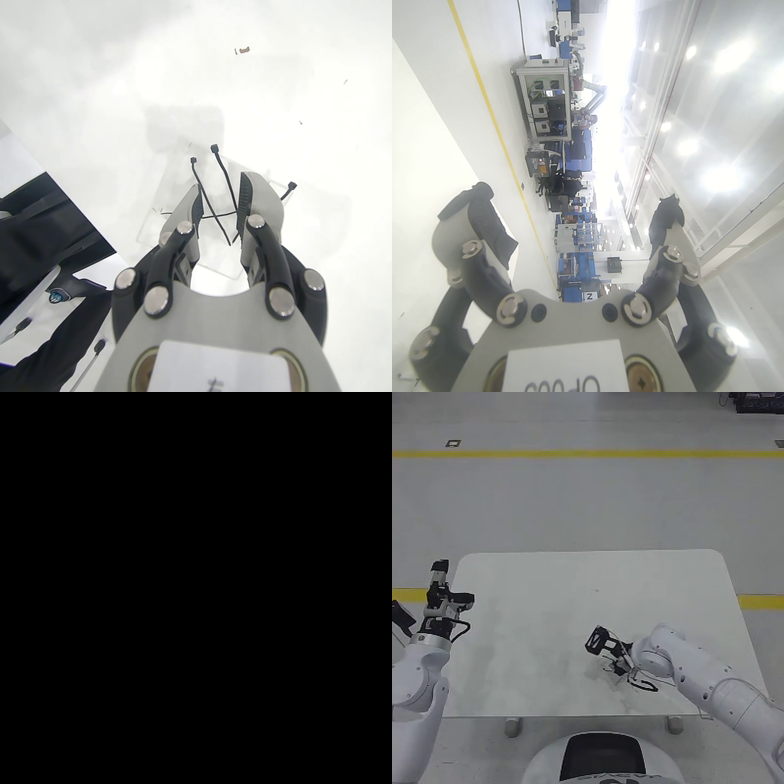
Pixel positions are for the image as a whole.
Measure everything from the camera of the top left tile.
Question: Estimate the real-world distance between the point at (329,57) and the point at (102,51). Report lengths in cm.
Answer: ~18.5 cm

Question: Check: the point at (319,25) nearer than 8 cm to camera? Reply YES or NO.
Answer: NO

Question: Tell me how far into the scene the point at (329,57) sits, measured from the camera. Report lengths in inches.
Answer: ~4.4 in

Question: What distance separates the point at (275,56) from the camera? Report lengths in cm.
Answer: ~11.8 cm

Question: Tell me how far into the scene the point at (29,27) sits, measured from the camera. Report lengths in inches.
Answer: ~5.5 in

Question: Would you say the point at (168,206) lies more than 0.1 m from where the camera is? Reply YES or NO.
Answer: YES

